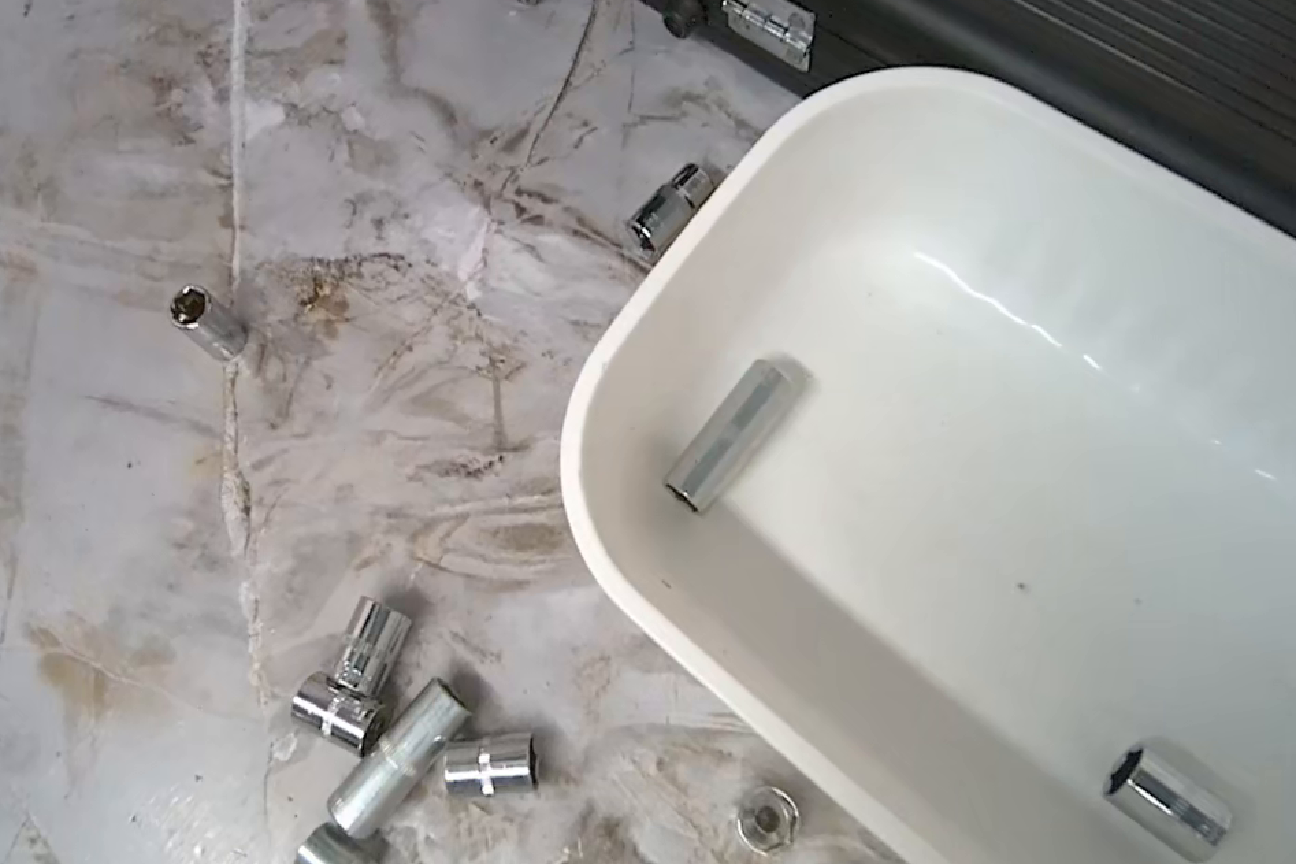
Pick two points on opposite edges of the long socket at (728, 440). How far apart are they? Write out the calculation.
Physical size ≈ 5.4 cm
Edges: (681, 499), (791, 363)
Size in the image = sqrt((791 - 681)^2 + (499 - 363)^2) = 175 px
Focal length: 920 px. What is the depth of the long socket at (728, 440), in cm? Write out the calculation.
Distance = focal length * physical size / size in the image = 920 * 5.4 / 175 = 28.4 cm
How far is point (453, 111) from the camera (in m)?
0.346
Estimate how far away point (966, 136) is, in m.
0.252
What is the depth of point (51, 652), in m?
0.315
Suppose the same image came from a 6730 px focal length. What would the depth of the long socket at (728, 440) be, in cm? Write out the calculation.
Distance = focal length * physical size / size in the image = 6730 * 5.4 / 175 = 207.7 cm
